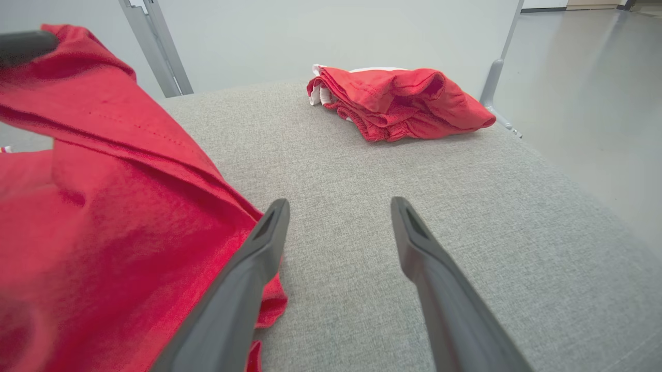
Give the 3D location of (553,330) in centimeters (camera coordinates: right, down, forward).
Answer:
(12.9, 8.4, 14.0)

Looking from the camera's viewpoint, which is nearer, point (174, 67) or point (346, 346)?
point (346, 346)

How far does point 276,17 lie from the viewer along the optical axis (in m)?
0.578

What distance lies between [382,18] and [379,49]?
0.076 meters

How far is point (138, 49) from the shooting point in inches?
21.32

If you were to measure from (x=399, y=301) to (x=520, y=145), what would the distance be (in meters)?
0.226

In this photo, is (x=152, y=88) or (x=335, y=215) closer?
(x=335, y=215)

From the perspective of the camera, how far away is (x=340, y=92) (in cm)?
26.8

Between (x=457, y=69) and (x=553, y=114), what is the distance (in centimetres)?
99.2

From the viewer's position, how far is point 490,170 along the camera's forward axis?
233 millimetres

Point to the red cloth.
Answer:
(103, 206)

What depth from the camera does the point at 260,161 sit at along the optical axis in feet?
0.789

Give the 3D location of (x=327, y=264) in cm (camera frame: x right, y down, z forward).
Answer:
(-0.1, 5.3, 16.9)

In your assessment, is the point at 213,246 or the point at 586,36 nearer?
the point at 213,246

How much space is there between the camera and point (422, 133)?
259 mm

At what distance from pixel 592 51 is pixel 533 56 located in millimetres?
542

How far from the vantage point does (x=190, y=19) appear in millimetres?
537

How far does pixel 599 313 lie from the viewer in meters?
0.145
